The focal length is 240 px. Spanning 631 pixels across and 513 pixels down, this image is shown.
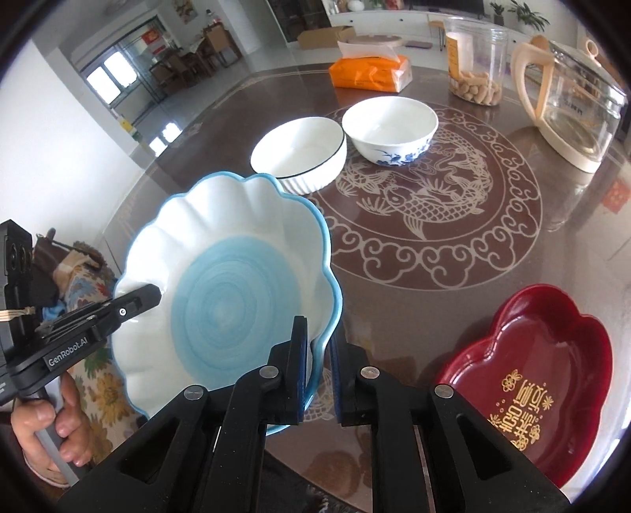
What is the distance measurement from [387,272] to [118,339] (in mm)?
238

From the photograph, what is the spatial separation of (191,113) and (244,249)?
315.7cm

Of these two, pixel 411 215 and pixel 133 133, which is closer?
pixel 411 215

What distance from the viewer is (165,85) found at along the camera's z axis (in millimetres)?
3313

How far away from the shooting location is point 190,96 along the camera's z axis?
284.8cm

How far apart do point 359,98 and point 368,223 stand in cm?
28.7

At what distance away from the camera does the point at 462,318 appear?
0.18 m

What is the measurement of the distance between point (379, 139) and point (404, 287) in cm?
19.2

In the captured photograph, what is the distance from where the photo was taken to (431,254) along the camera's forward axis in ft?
0.70

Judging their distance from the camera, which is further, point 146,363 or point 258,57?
point 258,57

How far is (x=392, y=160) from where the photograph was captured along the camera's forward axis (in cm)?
23.9

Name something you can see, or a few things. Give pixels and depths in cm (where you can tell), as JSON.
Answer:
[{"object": "blue-patterned white bowl", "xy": [391, 130], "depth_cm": 27.3}, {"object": "red tray", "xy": [529, 379]}, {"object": "black-rimmed white bowl", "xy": [300, 154], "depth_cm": 29.1}]

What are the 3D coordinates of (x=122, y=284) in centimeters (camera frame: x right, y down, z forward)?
(-14.8, 1.8, 14.7)

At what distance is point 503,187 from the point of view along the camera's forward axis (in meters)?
0.21

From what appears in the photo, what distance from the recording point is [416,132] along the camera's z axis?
25.3 centimetres

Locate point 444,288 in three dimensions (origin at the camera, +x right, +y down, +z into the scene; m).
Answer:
(0.120, 0.025, 0.196)

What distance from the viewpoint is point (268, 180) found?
132mm

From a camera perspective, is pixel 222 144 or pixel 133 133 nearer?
pixel 222 144
